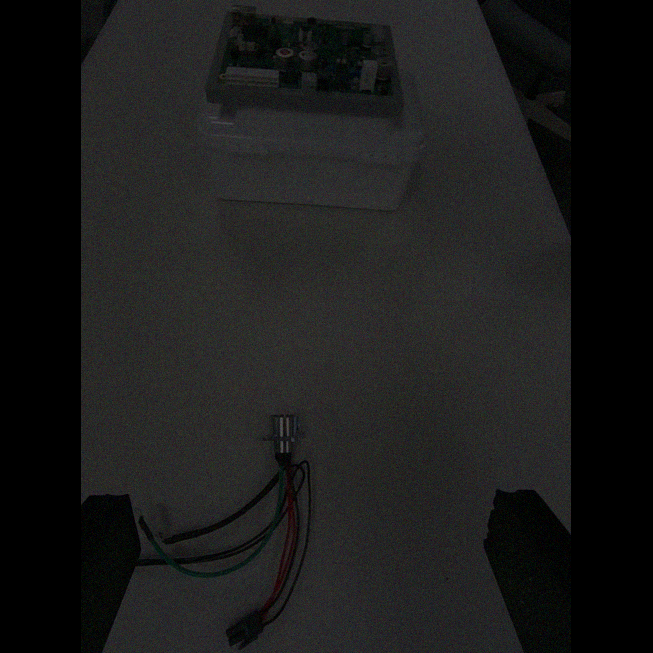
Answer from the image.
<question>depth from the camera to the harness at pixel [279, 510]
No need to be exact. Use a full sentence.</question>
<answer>In this image, the depth of the harness at pixel [279, 510] is roughly 334mm.</answer>
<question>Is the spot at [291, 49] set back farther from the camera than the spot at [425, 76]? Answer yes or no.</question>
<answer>no</answer>
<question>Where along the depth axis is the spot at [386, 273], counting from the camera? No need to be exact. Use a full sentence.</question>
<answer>From the lens, the spot at [386, 273] is about 484mm away.</answer>
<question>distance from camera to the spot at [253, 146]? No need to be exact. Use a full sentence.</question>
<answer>Relative to the camera, the spot at [253, 146] sits at a depth of 425mm.</answer>
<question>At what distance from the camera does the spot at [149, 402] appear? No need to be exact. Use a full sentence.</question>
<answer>Looking through the camera, the spot at [149, 402] is about 380mm away.</answer>
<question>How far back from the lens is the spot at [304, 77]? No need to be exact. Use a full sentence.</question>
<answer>The spot at [304, 77] lies at roughly 401mm from the camera.</answer>
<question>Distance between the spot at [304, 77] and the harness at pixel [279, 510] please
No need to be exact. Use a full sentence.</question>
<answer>The 3D distance between the spot at [304, 77] and the harness at pixel [279, 510] comes to 412mm.</answer>
